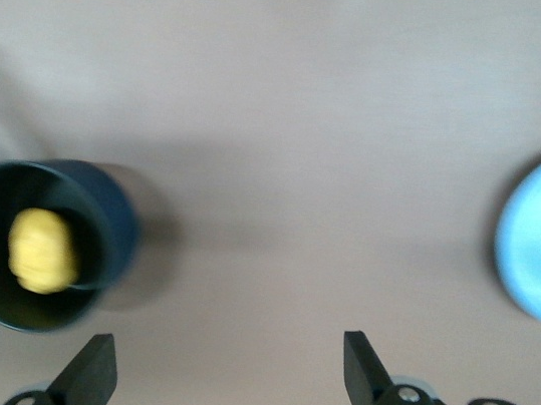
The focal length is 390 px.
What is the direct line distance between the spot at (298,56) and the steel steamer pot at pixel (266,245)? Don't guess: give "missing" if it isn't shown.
missing
